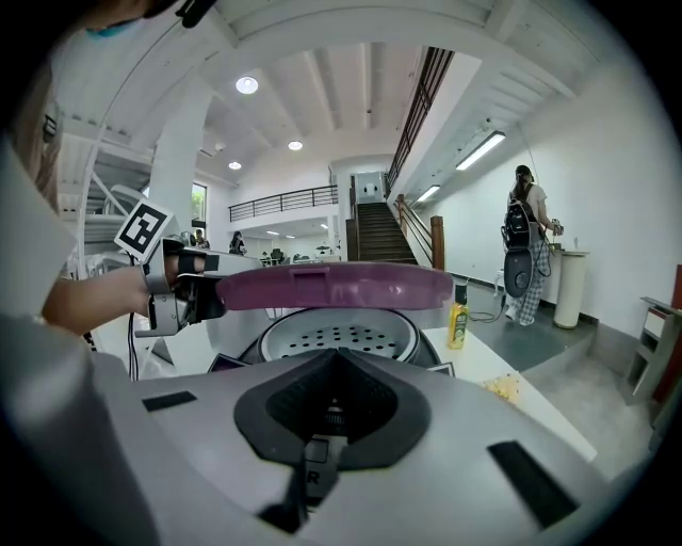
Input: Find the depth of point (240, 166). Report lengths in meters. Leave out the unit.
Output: 5.66
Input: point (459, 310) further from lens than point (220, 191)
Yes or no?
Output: No
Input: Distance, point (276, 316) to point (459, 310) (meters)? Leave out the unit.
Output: 0.59
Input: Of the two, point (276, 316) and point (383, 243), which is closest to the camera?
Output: point (276, 316)
